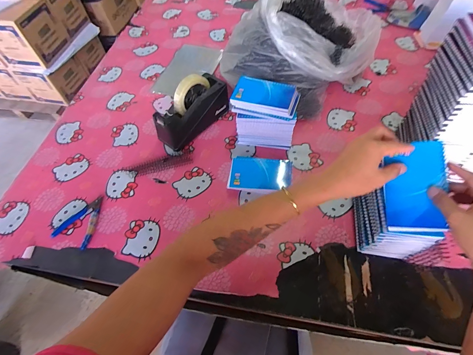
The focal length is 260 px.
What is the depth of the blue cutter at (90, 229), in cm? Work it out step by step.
Opposite edges: (102, 196), (79, 248)
Real size parallel to the image plane: about 12.3 cm
Size in pixels = sqrt((102 - 79)^2 + (248 - 196)^2) = 57 px
Depth = focal length * real size / size in pixels = 260 * 12.3 / 57 = 56.1 cm
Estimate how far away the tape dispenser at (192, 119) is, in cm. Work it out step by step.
Opposite edges: (158, 139), (226, 83)
Real size parallel to the image plane: about 21.9 cm
Size in pixels = sqrt((226 - 158)^2 + (139 - 83)^2) = 88 px
Depth = focal length * real size / size in pixels = 260 * 21.9 / 88 = 64.7 cm
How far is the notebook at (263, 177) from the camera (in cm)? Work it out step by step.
Opposite edges: (229, 173), (291, 177)
Real size parallel to the image plane: about 13.8 cm
Size in pixels = sqrt((291 - 229)^2 + (177 - 173)^2) = 62 px
Depth = focal length * real size / size in pixels = 260 * 13.8 / 62 = 57.9 cm
